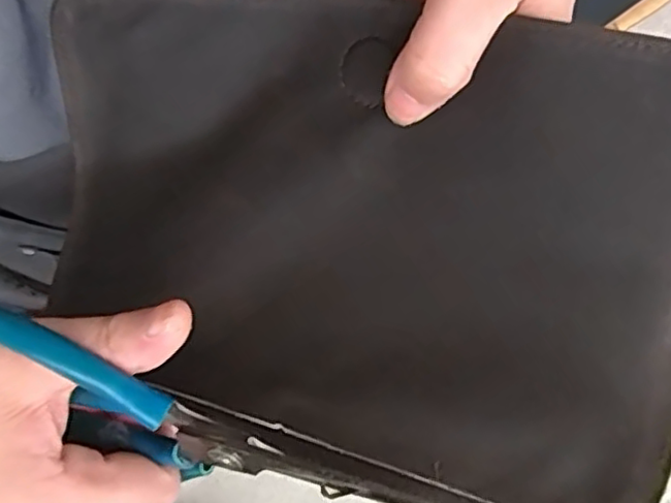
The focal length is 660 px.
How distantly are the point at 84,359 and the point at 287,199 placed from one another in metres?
0.081

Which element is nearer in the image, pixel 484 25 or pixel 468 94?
pixel 484 25

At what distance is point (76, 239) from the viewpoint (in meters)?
0.263

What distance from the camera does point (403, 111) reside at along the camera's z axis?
203 mm

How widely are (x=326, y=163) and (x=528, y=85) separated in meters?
0.071

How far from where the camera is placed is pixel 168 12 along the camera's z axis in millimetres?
224

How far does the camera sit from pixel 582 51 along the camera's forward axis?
17.8cm

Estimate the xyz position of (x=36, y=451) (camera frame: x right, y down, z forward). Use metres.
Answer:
(-0.092, 0.062, 0.212)

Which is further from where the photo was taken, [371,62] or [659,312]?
[371,62]

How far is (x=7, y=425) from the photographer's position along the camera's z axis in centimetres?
20.9

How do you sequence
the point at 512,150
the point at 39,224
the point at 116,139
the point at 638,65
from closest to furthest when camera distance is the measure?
1. the point at 638,65
2. the point at 512,150
3. the point at 116,139
4. the point at 39,224

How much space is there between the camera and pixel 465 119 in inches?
7.94

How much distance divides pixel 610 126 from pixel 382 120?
0.235ft

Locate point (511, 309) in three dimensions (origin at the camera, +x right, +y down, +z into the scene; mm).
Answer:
(54, 17, 197)

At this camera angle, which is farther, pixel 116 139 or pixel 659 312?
pixel 116 139

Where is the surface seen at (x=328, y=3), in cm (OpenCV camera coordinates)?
(-0.2, -8.0, 21.0)

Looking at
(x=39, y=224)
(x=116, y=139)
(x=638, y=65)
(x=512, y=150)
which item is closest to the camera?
(x=638, y=65)

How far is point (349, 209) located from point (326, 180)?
0.013 metres

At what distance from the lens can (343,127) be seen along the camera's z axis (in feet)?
0.721

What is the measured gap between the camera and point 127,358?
8.15 inches

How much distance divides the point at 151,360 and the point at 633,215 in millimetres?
150

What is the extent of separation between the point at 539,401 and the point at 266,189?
0.114m

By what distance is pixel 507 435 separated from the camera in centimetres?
18.9
